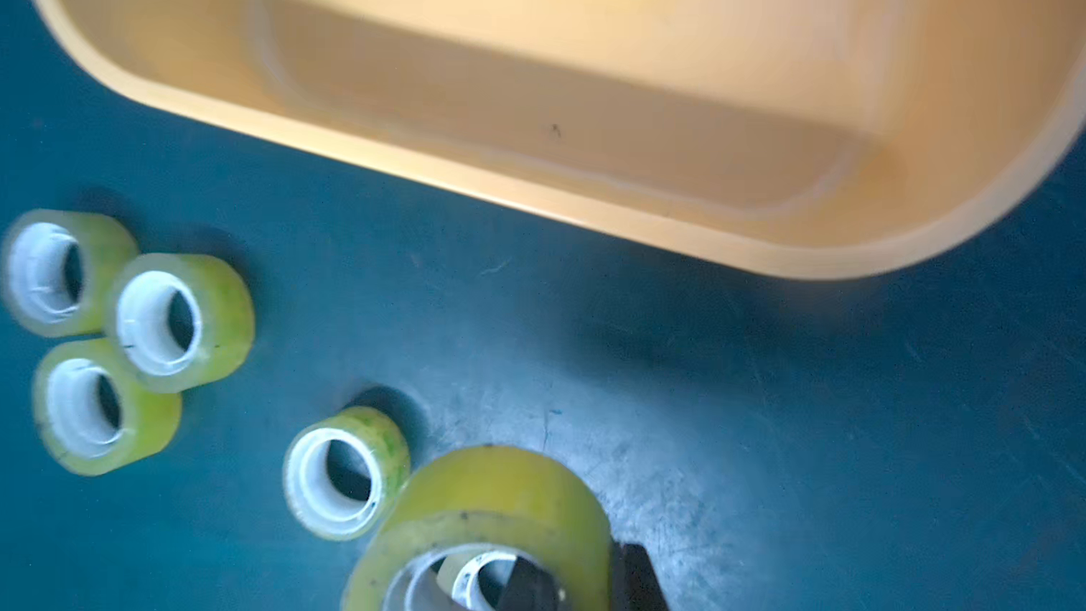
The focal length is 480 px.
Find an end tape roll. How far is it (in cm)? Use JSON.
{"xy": [84, 442], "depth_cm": 18.4}
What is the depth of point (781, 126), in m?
0.150
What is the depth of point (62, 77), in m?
0.189
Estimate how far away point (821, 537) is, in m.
0.159
